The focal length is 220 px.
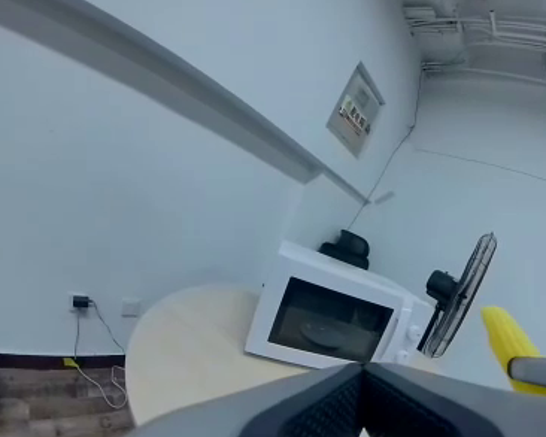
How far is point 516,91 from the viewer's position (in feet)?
3.65

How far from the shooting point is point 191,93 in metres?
1.05

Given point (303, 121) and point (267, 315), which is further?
point (303, 121)

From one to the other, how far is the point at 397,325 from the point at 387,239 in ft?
4.61

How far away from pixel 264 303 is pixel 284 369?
168 millimetres

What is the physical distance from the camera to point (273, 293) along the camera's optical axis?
1.552 feet

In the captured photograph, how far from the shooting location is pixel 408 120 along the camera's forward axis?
1833 millimetres

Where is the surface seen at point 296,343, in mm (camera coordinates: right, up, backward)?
(39, -286, -473)

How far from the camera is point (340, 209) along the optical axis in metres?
1.72

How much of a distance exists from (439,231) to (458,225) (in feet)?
0.52

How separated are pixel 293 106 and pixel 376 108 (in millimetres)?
854

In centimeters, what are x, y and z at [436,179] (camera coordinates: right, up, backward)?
(128.6, 37.1, -151.7)

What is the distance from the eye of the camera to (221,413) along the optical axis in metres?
0.06

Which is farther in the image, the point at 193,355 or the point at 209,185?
the point at 209,185

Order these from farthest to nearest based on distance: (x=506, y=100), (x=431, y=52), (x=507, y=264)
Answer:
(x=431, y=52), (x=506, y=100), (x=507, y=264)

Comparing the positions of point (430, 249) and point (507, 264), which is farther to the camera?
point (430, 249)

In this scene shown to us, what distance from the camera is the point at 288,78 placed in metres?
1.13

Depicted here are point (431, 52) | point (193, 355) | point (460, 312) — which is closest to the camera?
point (193, 355)

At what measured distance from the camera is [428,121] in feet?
5.60

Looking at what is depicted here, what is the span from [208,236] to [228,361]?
89.4cm

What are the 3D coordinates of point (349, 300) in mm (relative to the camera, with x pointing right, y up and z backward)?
(165, -184, -461)

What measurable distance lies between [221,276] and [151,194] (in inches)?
23.68

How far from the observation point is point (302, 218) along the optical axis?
5.137ft
